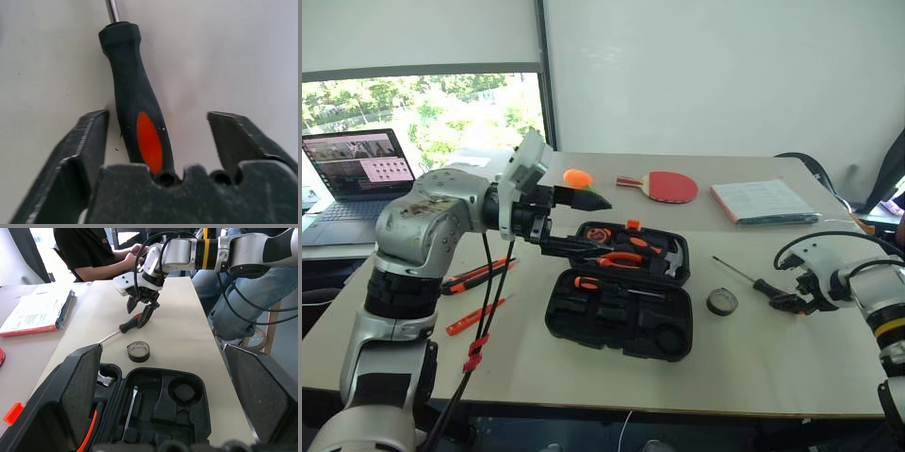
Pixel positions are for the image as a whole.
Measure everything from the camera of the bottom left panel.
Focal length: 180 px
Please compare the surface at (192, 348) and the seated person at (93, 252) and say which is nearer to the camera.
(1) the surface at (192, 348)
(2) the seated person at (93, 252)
1
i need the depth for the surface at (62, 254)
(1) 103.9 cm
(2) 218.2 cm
1
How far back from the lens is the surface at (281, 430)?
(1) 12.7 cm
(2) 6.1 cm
2
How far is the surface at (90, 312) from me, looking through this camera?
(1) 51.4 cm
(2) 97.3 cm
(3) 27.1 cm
1
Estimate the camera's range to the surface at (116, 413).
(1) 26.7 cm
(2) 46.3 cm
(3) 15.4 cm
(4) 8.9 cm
1
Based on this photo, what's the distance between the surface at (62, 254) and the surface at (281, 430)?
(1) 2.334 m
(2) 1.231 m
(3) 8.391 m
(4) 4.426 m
2
